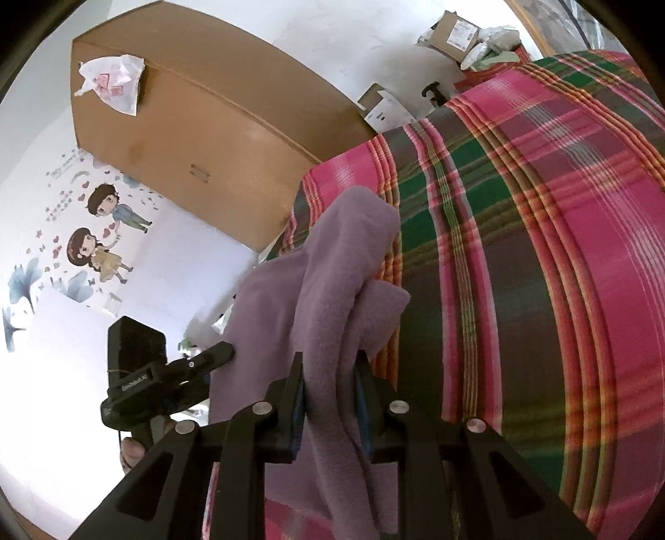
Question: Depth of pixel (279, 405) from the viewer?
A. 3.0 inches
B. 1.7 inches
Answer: A. 3.0 inches

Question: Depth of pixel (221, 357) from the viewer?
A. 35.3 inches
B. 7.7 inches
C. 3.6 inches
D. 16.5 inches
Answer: B. 7.7 inches

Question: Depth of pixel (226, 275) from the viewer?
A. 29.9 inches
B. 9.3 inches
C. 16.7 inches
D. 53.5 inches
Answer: D. 53.5 inches

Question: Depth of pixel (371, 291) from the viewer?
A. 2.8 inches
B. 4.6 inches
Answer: B. 4.6 inches

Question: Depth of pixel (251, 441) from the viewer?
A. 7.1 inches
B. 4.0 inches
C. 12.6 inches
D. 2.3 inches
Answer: D. 2.3 inches

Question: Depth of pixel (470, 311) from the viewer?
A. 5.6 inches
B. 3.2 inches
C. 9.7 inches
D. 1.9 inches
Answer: A. 5.6 inches

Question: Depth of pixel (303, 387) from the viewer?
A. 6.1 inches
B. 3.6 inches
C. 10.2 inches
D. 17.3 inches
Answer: B. 3.6 inches

